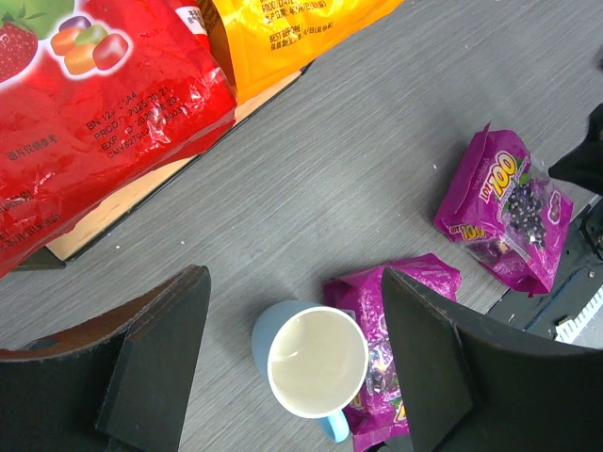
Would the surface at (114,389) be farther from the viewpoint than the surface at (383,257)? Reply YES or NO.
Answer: NO
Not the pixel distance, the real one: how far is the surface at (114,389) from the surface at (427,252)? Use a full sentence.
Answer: The Euclidean distance from the surface at (114,389) to the surface at (427,252) measures 412 millimetres.
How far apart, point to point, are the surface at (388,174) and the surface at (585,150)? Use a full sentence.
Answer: Measured point to point, the surface at (388,174) and the surface at (585,150) are 196 millimetres apart.
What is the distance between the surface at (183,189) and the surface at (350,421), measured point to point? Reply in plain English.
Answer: Straight-line distance, the surface at (183,189) to the surface at (350,421): 282 millimetres.
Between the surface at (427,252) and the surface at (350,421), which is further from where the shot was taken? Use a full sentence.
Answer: In this photo, of the surface at (350,421) and the surface at (427,252), the more distant one is the surface at (427,252).
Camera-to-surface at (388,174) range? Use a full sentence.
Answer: In camera coordinates, the surface at (388,174) has a depth of 429 millimetres.
